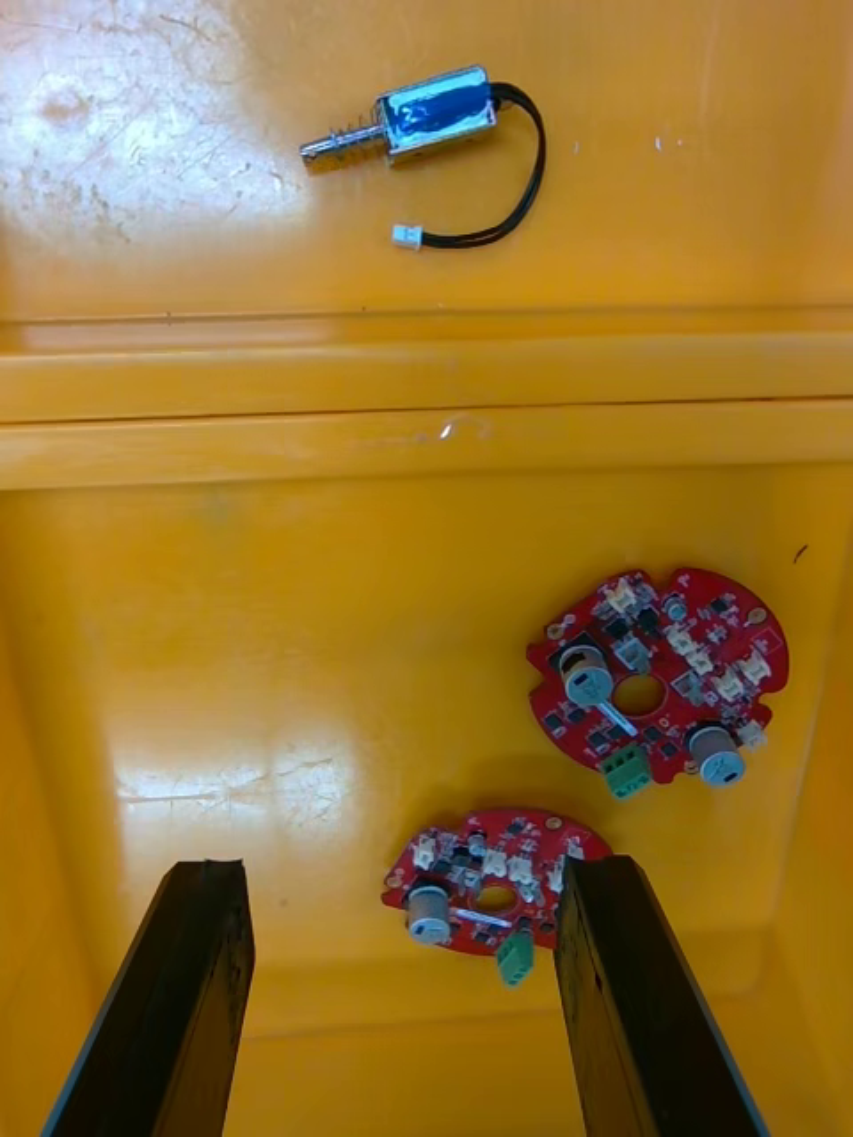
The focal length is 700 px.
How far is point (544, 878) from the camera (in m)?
0.272
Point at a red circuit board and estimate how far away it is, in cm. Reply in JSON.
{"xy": [534, 855], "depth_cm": 26.9}
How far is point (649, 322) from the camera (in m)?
0.216
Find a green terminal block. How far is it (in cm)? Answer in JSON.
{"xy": [626, 771], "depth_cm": 26.2}
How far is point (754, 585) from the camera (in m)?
0.252
